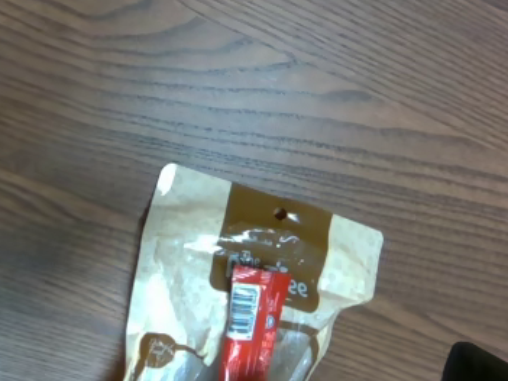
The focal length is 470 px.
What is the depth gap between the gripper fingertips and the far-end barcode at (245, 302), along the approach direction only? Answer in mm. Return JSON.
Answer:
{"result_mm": 142}
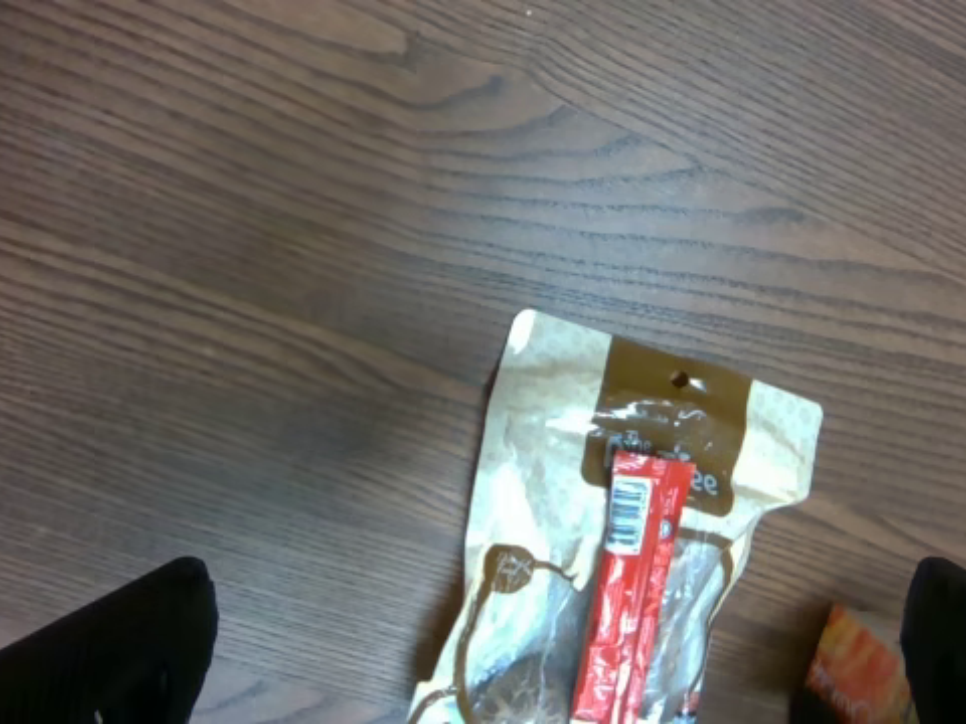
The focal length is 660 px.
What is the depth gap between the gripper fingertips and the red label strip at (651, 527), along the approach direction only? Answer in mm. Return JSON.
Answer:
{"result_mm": 140}
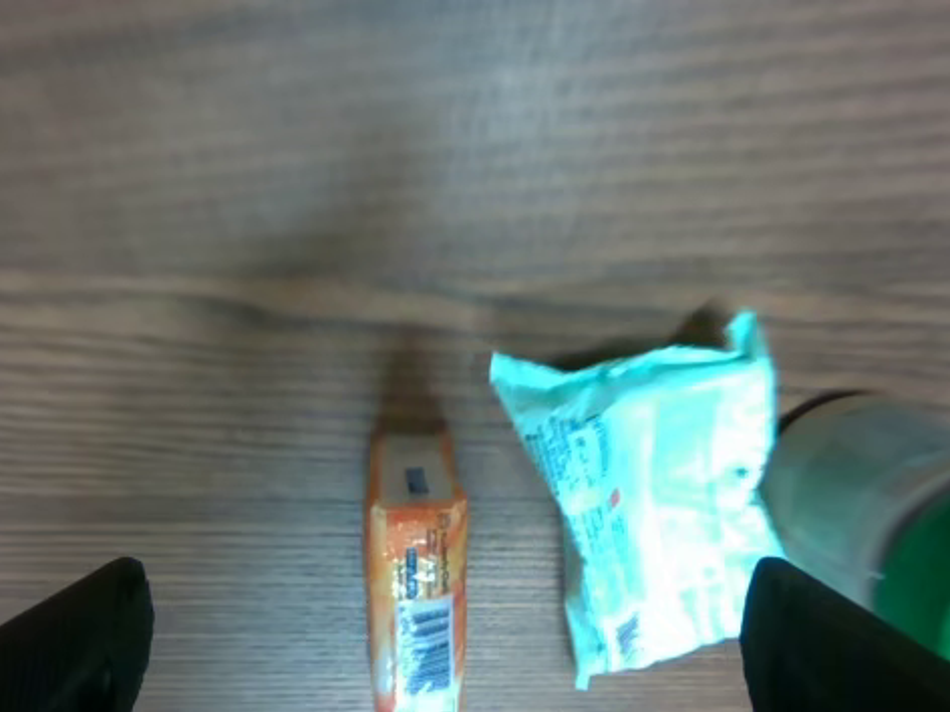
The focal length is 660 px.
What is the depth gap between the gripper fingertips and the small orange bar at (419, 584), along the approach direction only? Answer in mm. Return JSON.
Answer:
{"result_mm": 54}
